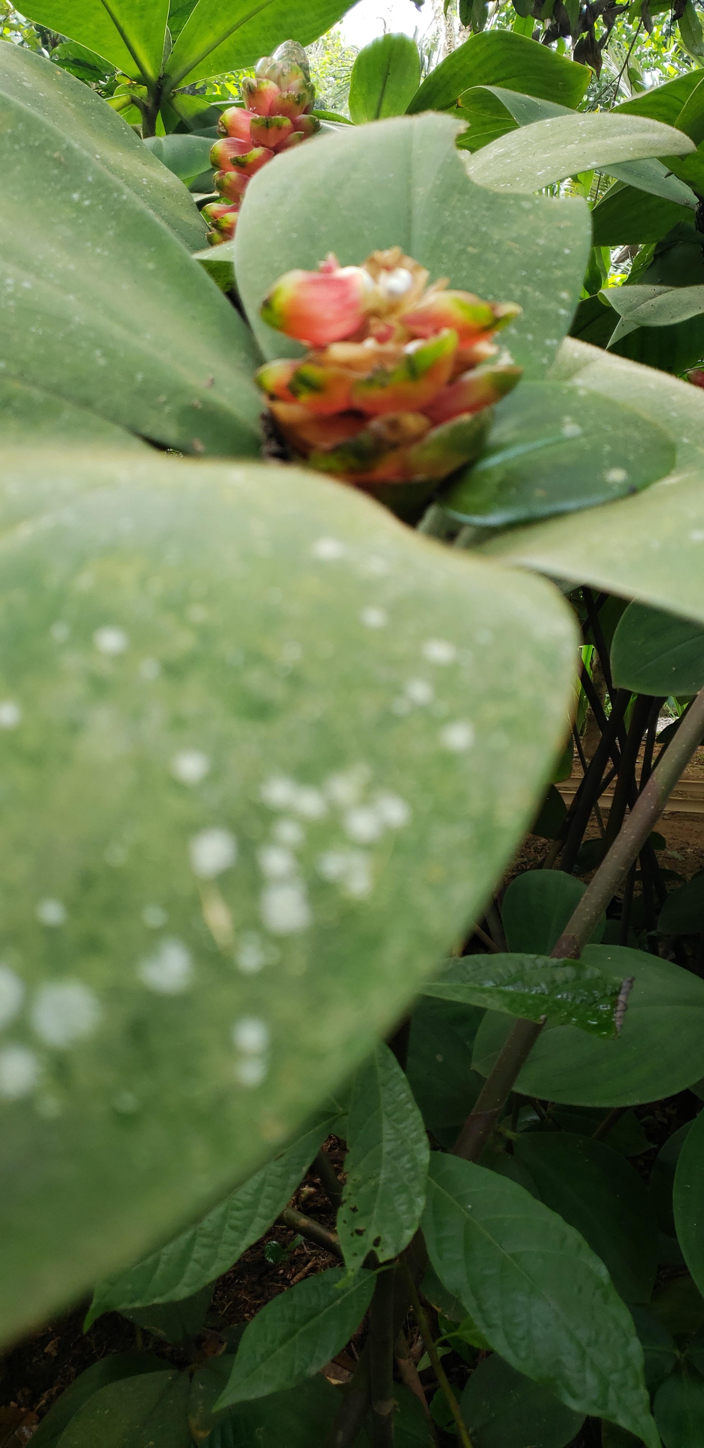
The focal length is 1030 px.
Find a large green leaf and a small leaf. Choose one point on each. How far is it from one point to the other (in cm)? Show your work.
Large green leaf: at (417, 222), depth ≈ 29.0 cm
Small leaf: at (213, 1235), depth ≈ 39.7 cm
Difference in the image plane ≈ 34.5 cm
Depth difference = 39.7 - 29.0 = 10.7 cm
Total distance = sqrt(difference in the image plane^2 + depth difference^2) = sqrt(34.5^2 + 10.7^2) = 36.1 cm
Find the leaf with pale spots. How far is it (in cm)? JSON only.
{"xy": [381, 1163], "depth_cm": 39.0}
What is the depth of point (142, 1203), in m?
0.133
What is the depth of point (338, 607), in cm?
15.6
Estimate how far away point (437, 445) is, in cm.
22.5
